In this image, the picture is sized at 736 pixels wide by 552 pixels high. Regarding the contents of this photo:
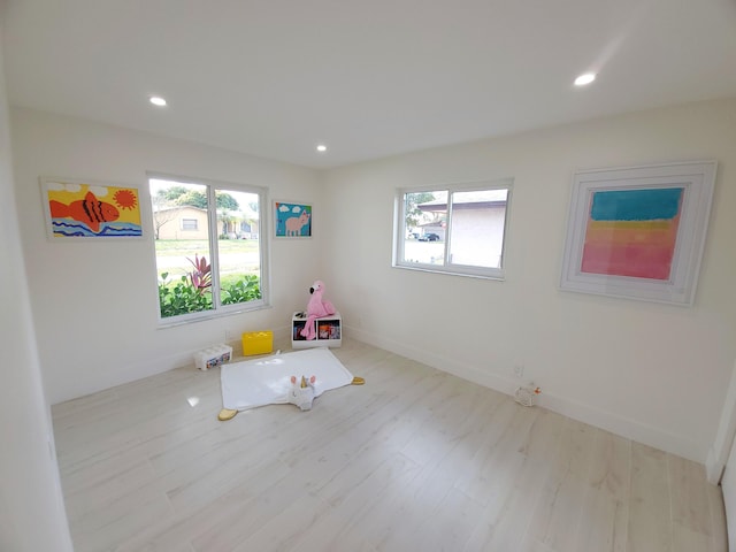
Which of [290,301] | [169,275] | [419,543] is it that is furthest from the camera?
[290,301]

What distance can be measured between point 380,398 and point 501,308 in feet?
4.55

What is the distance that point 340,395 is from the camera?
2668 millimetres

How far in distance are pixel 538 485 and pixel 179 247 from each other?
3.62 metres

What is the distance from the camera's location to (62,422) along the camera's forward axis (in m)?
2.16

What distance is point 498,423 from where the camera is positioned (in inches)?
91.6

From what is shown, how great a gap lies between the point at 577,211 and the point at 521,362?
1.35 metres

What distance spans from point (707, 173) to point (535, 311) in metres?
1.35

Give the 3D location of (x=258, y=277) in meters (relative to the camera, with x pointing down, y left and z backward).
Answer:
(0.02, 1.43, -3.82)

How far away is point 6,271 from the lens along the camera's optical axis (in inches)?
31.3

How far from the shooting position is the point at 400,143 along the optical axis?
2.87m

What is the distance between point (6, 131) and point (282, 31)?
137 cm

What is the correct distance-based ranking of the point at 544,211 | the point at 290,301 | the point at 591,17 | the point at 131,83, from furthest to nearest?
1. the point at 290,301
2. the point at 544,211
3. the point at 131,83
4. the point at 591,17

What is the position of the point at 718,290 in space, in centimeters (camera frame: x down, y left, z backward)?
(9, -220, -184)

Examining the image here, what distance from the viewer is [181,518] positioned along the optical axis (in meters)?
1.51

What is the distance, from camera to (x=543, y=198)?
95.3 inches

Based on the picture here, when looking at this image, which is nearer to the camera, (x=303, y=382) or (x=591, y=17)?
(x=591, y=17)

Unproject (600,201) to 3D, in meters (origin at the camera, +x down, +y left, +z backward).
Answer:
(-0.55, -1.72, -2.16)

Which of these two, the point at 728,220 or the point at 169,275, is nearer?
the point at 728,220

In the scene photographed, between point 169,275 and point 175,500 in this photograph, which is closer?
point 175,500

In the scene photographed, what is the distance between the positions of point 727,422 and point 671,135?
183 centimetres

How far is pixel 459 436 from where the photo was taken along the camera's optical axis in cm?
218

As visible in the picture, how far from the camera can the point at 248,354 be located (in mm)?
3396
